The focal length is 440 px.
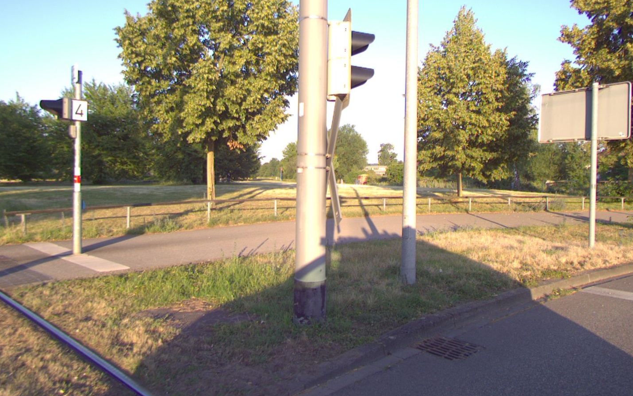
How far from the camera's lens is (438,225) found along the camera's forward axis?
1329 cm

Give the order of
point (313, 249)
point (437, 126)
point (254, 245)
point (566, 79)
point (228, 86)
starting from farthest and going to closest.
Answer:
1. point (437, 126)
2. point (566, 79)
3. point (228, 86)
4. point (254, 245)
5. point (313, 249)

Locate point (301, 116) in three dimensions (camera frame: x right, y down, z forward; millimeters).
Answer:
(-155, -815, 4546)

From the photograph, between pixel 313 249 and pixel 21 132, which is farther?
pixel 21 132

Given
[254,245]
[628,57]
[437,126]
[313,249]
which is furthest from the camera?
[437,126]

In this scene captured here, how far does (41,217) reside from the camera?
1311 cm

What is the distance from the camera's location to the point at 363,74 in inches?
185

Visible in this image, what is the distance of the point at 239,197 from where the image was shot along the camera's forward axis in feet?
43.9

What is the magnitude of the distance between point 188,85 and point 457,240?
33.0 feet

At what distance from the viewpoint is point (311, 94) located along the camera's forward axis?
4.44 meters

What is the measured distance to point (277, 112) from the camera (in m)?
14.9

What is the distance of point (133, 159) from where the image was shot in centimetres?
3983

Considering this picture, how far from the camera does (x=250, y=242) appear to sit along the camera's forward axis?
9.73 m

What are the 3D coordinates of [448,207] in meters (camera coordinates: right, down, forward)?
(5.76, 0.39, 19.52)

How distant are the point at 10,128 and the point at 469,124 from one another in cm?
3877

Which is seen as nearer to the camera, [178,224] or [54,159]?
[178,224]

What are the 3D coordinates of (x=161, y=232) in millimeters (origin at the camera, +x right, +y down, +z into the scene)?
(-3968, 858, 11086)

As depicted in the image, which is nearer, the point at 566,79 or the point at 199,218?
the point at 199,218

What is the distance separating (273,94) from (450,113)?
302 inches

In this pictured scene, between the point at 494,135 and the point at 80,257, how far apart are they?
16.4 m

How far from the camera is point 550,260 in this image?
25.2 ft

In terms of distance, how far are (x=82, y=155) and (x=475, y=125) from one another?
33.1 meters

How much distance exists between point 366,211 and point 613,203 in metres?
15.9
